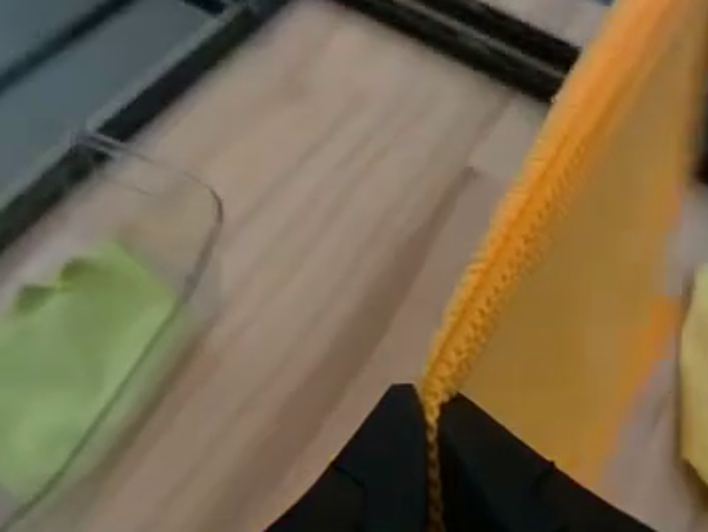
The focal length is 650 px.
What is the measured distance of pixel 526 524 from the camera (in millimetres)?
60

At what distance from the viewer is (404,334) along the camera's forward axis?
1.601ft

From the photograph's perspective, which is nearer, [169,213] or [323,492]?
[323,492]

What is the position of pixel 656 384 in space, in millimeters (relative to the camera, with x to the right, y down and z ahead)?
(231, 90, 484)

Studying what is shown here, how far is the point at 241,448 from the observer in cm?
42.9

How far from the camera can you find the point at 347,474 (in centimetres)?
7.1

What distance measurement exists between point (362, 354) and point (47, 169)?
11.24 inches

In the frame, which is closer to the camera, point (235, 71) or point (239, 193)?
point (239, 193)

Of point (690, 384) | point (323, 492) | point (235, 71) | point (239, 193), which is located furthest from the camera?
point (235, 71)

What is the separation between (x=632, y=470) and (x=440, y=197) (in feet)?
0.869

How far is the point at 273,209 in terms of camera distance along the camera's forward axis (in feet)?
1.764

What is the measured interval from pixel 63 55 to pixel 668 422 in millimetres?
1972

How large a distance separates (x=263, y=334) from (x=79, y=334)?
12.6 centimetres

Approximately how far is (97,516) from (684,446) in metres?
0.401

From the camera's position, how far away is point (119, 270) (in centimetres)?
48.1

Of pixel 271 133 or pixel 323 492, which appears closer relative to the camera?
pixel 323 492

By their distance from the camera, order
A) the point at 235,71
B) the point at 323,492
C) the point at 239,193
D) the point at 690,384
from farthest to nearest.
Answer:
the point at 235,71, the point at 239,193, the point at 690,384, the point at 323,492

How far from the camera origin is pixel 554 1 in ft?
2.377

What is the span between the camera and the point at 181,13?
2091 millimetres

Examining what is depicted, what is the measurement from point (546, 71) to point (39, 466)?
0.555 m

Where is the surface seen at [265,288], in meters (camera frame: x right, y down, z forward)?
(-0.067, 0.018, 0.498)

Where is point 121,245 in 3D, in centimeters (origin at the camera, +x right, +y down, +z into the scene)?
(-17.8, -1.5, 50.4)

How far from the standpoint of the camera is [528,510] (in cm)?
6.3
